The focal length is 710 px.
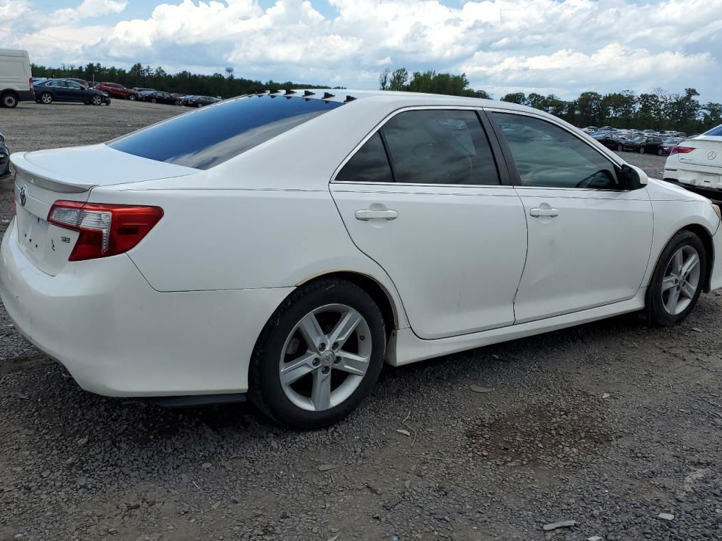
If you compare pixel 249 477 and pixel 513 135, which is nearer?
pixel 249 477

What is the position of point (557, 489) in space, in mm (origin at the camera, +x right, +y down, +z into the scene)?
(818, 909, 2965)

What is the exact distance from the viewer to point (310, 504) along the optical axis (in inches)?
110

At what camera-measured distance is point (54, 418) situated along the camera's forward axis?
3307 millimetres

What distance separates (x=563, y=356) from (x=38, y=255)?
122 inches

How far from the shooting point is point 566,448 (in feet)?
10.9

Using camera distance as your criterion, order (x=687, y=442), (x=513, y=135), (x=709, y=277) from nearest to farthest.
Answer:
(x=687, y=442) → (x=513, y=135) → (x=709, y=277)

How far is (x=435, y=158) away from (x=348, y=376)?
119cm

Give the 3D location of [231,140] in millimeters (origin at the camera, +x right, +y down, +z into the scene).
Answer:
(-599, -600, 3240)

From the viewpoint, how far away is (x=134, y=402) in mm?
3257

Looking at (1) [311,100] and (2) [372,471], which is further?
(1) [311,100]

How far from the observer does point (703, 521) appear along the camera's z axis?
278 centimetres

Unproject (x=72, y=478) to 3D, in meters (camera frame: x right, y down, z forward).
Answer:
(-1.16, 0.84, 2.85)

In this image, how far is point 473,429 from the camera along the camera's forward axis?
3456 millimetres

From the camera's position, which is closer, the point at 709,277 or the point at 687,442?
the point at 687,442

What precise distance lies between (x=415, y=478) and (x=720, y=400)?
6.42 ft

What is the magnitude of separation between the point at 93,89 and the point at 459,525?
45640 millimetres

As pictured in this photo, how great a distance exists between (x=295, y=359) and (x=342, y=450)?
467mm

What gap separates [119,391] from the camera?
108 inches

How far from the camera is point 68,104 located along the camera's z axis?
42.7 m

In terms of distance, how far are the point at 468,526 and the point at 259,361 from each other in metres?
1.06

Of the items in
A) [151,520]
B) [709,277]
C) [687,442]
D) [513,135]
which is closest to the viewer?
[151,520]

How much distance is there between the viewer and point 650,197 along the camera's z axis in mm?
4665
